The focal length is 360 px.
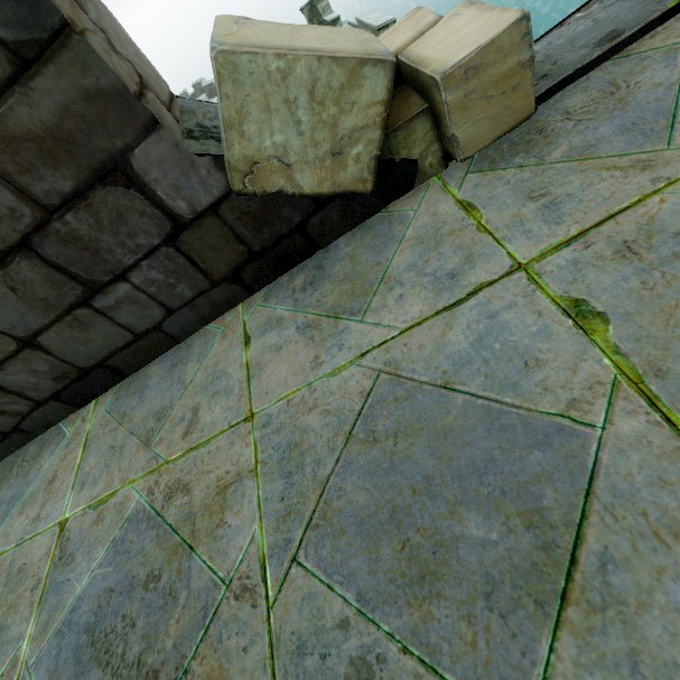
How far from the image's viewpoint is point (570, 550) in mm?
813

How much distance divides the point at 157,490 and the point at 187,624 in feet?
1.90

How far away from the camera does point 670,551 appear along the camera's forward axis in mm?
737

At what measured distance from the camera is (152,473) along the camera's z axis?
1659 millimetres

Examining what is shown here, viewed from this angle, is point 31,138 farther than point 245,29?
No

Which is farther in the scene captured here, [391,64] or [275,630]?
[391,64]

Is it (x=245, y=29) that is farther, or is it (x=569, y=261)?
(x=245, y=29)

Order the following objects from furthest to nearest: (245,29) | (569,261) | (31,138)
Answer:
(245,29) → (31,138) → (569,261)

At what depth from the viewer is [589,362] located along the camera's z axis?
1.00 m

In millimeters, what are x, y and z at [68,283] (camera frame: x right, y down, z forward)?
(-1290, -266, 1712)

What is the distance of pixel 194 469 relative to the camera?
5.05 feet

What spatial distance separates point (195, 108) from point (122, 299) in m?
1.00

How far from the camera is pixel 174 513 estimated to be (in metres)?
1.47

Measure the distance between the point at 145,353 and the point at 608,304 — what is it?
2238mm

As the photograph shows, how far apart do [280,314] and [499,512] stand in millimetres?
1272

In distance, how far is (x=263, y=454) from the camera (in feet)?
4.58

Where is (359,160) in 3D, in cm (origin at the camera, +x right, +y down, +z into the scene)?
(8, -78, 157)

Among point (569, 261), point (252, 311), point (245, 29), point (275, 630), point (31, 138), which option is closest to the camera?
point (275, 630)

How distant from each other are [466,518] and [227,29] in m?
1.87

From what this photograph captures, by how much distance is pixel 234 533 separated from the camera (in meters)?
1.27

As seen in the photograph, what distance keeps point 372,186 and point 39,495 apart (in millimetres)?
2487

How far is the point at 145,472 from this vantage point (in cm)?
169

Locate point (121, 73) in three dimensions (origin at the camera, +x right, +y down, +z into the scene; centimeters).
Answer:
(-78, -95, 129)
